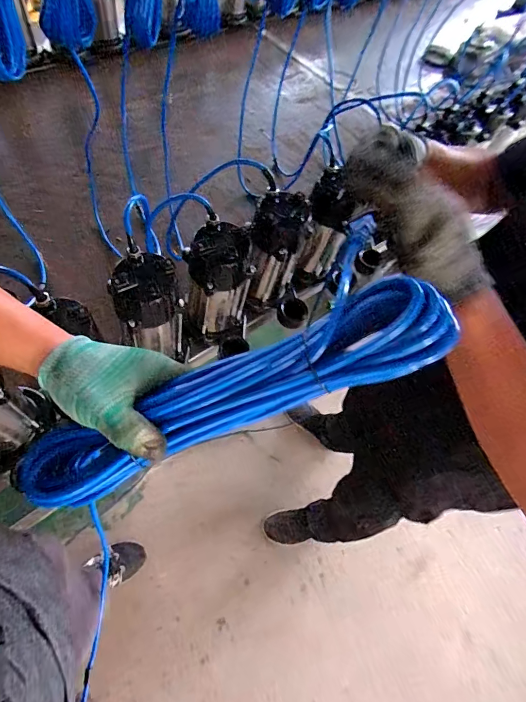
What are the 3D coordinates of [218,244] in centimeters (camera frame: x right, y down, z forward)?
(-6.6, -15.3, 51.9)

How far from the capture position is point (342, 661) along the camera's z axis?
1231 millimetres

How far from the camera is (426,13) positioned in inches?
39.48

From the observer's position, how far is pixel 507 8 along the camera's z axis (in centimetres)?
165.1

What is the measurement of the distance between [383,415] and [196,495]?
705 millimetres

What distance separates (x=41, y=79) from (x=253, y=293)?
0.96m

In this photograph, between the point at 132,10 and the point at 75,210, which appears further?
the point at 75,210

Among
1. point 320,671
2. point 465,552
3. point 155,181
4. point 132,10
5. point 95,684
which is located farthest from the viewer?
point 465,552

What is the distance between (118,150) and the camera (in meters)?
0.83

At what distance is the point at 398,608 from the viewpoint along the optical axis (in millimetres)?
1384

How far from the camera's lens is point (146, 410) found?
29.3 cm

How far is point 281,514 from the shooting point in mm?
1344

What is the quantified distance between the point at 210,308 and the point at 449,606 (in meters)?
1.41

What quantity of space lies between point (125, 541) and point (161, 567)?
14.0cm

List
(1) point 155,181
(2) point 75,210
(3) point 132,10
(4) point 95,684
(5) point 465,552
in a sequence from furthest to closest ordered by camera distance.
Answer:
(5) point 465,552
(4) point 95,684
(1) point 155,181
(2) point 75,210
(3) point 132,10

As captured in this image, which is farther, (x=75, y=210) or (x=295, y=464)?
(x=295, y=464)

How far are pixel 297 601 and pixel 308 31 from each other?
1.80 m

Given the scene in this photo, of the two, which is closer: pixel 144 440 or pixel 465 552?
pixel 144 440

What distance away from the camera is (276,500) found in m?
1.36

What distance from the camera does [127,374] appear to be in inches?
11.81

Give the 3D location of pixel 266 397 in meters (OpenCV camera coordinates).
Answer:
(0.000, 0.033, 0.290)

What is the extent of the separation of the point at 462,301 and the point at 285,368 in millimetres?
177

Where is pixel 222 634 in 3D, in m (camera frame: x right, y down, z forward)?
(-0.133, 0.825, 1.204)
